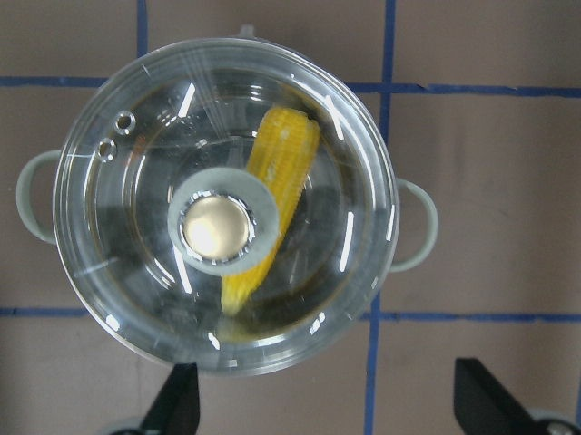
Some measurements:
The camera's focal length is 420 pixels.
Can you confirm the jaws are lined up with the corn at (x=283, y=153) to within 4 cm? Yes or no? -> no
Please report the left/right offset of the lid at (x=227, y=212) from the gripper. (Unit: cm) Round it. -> left by 5 cm
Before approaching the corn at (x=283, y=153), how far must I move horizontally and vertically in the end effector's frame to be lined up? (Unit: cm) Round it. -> left by 2 cm and up by 9 cm
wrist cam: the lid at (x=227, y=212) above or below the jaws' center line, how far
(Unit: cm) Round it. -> up by 5 cm
